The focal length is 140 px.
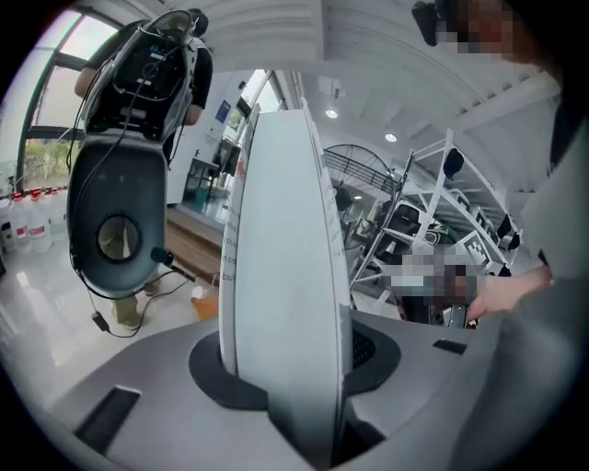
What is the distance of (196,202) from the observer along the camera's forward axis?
2.106 m

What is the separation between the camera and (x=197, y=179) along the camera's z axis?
2.416m

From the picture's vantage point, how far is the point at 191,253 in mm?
1197

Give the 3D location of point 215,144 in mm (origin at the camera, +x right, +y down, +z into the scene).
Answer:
(-1724, -2030, 2489)

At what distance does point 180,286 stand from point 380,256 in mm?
2272

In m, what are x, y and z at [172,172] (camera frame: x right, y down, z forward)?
(-1.706, -0.907, 1.474)

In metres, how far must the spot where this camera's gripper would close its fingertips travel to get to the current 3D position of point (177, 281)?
1.319

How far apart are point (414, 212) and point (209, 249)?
8.271ft

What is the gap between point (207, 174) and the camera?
2.588 meters

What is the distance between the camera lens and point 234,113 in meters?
2.780

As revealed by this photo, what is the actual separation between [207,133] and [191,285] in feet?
9.370

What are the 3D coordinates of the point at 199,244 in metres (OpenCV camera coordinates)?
(-1.068, 0.083, 1.386)

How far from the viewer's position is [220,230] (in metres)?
1.722

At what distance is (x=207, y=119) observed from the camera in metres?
1.919

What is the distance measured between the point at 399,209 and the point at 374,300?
4.037 ft

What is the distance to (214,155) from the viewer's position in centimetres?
262.7

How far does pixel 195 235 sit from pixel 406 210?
261.6cm

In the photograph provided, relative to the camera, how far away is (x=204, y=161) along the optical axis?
2.028 metres

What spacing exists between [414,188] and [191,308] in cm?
211.6
